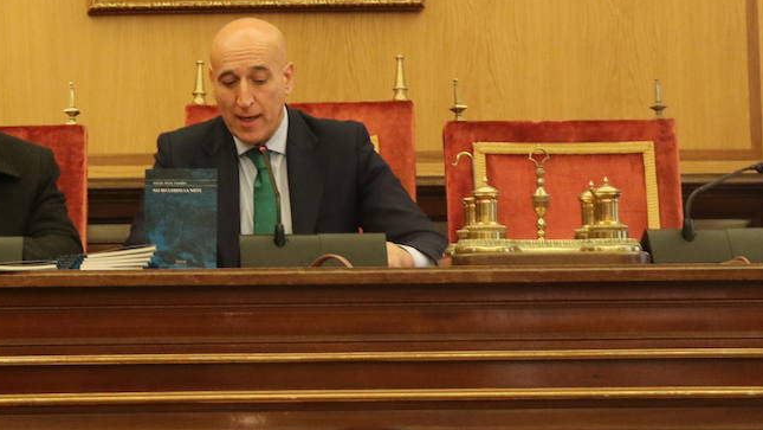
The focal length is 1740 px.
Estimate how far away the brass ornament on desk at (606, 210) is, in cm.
322.5
